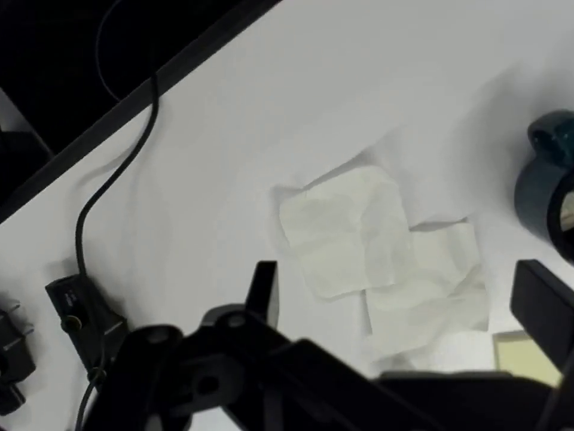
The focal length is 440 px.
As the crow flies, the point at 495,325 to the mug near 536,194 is 15.6 centimetres.
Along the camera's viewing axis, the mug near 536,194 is 34.8 centimetres out.
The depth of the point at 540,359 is 42.4 centimetres.
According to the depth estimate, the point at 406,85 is 40.0 centimetres from the camera.
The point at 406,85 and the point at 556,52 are 13.3 centimetres apart.
